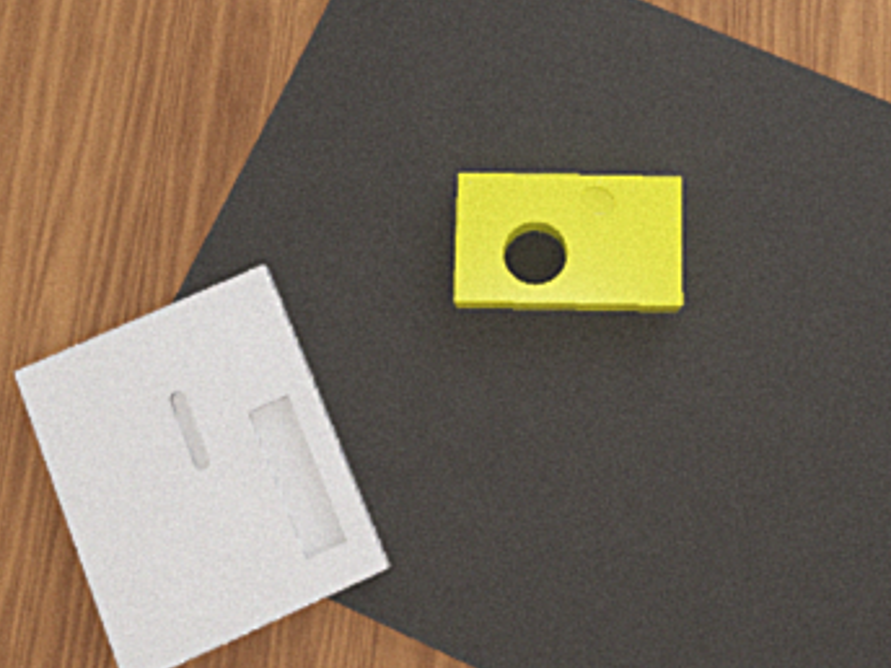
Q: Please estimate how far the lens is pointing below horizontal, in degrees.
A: 81 deg.
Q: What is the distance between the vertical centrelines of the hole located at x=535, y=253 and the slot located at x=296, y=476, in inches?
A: 5.7in.
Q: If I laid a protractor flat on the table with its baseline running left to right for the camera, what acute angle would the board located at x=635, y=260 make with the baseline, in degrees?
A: 2 deg.
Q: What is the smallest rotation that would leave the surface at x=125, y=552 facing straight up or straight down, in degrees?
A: 0 deg.
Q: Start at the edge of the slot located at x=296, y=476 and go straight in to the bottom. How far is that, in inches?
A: 0.2in.
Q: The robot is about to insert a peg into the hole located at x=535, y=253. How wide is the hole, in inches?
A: 1.2in.
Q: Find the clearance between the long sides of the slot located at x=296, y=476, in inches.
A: 0.8in.
